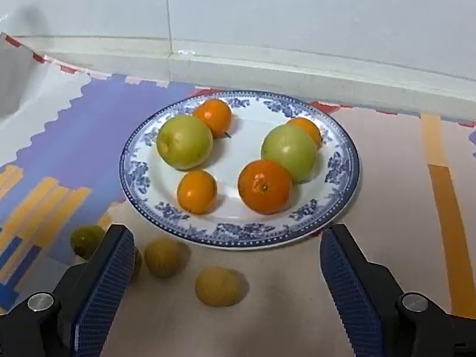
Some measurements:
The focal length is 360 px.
Question: Which side of the larger orange @ (263, 179) is the midpoint between the larger orange @ (263, 179) and the green fruit @ (184, 139), right or left?
Answer: left

Question: Reading this image like a line of Arabic text, which would you reach first, the green fruit @ (184, 139) or the larger orange @ (263, 179)?
Answer: the larger orange

Question: If the camera were level and pointing due north, would the plate @ (148, 182) be toward the east or west?
Answer: west

